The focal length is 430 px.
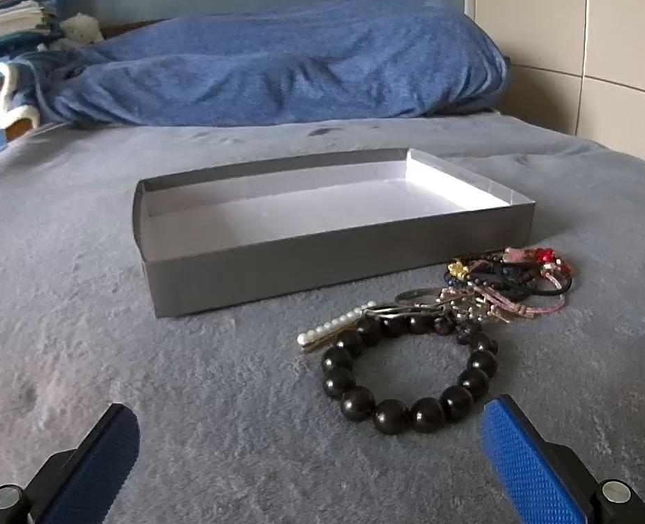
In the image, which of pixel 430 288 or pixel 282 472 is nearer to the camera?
pixel 282 472

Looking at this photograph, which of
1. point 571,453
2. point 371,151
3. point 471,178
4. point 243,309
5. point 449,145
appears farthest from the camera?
point 449,145

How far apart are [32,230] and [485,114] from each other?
109.5cm

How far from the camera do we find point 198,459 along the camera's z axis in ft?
0.47

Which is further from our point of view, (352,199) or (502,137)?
(502,137)

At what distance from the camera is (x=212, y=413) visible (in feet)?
0.55

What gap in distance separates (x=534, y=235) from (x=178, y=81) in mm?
936

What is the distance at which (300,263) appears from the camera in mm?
243

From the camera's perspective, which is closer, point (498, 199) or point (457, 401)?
point (457, 401)

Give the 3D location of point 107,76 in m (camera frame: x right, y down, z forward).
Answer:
(-0.536, -0.477, 0.908)

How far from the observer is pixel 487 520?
117 millimetres

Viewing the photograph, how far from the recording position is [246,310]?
0.24m

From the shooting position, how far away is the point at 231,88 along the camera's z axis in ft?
3.22

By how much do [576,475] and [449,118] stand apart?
1.07m

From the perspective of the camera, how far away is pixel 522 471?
0.266ft

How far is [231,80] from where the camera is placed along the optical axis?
3.220 feet

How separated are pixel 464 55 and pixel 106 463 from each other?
1199 millimetres

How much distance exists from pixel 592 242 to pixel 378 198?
0.688 ft

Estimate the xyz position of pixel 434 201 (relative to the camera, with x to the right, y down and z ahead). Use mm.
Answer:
(109, -59, 404)

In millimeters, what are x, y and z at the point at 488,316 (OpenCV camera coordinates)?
(93, 30, 225)

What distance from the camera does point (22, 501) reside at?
5.6cm

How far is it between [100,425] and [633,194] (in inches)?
25.83

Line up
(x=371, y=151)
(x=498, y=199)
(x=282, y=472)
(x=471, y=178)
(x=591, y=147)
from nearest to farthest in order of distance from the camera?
1. (x=282, y=472)
2. (x=498, y=199)
3. (x=471, y=178)
4. (x=371, y=151)
5. (x=591, y=147)
